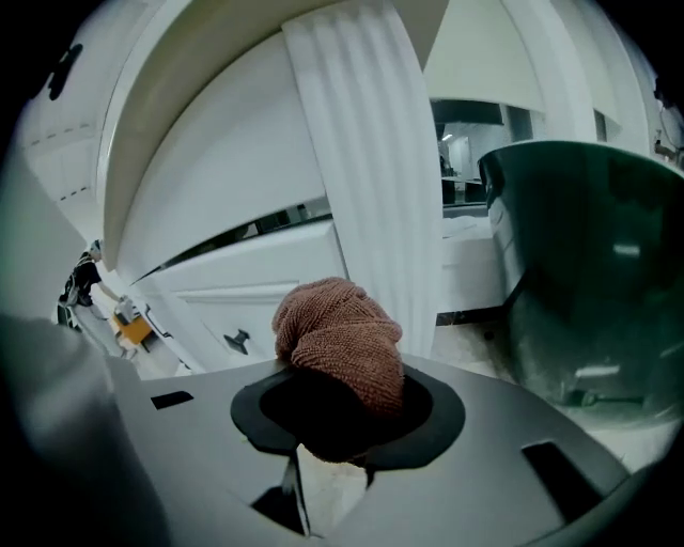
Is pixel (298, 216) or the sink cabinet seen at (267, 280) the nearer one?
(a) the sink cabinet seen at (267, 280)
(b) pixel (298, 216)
b
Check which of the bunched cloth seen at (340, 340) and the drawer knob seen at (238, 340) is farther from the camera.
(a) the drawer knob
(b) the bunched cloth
a
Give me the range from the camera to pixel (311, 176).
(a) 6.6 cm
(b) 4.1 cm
a
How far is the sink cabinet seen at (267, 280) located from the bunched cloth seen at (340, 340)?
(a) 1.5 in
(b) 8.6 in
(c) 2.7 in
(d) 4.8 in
c
